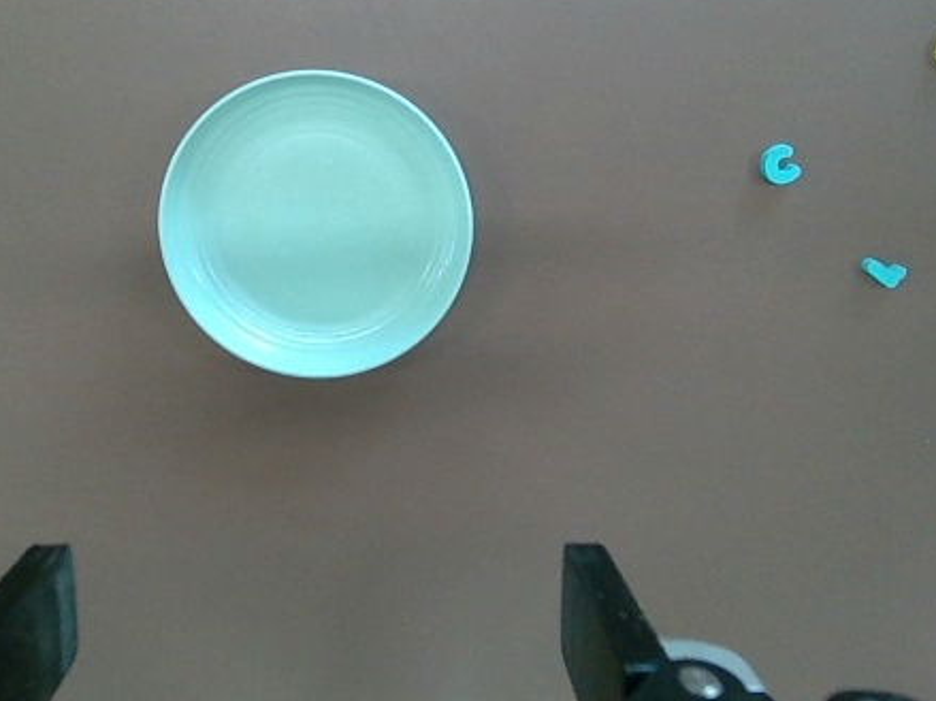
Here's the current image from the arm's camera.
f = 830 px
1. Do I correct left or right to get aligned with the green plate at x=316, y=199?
left
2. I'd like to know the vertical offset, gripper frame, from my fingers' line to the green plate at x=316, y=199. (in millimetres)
62 mm up
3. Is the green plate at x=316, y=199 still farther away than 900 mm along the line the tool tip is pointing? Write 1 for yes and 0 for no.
0
